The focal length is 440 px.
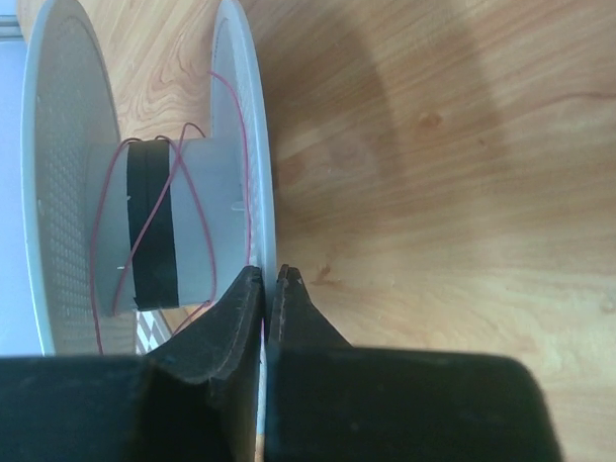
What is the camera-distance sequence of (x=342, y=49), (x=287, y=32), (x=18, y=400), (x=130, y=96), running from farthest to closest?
(x=130, y=96), (x=287, y=32), (x=342, y=49), (x=18, y=400)

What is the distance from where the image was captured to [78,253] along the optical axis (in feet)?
0.510

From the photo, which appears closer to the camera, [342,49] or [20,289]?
[342,49]

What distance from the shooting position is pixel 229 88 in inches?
8.04

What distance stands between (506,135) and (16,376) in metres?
0.151

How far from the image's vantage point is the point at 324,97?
206 mm

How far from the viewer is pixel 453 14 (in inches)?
5.85

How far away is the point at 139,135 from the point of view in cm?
40.7

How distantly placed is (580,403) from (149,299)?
0.174 m

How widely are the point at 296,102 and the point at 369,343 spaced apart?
13.1cm

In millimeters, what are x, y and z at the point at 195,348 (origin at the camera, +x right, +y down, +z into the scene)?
(-20, 21, 78)

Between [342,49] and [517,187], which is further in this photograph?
[342,49]

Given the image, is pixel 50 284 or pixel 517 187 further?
pixel 517 187

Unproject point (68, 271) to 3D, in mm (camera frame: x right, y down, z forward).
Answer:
(-82, 14, 144)

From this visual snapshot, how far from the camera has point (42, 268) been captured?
0.125m

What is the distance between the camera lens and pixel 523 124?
142 mm

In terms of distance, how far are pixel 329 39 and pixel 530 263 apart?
0.408 ft

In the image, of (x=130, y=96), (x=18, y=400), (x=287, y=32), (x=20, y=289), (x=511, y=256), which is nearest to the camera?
(x=18, y=400)

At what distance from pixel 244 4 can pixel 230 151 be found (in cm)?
9.0

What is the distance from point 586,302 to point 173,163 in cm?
16.7

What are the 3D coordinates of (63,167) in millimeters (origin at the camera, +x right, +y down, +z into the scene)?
(-85, -22, 145)

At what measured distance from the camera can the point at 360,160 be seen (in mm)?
200

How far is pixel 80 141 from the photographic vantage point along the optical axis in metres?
0.164
